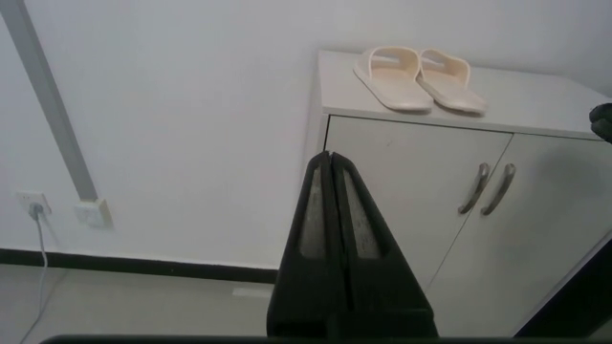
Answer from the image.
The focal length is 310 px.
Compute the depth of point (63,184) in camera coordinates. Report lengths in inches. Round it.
Approximately 33 inches.
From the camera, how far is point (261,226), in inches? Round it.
Approximately 37 inches.
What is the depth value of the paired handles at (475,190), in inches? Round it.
Approximately 19 inches.
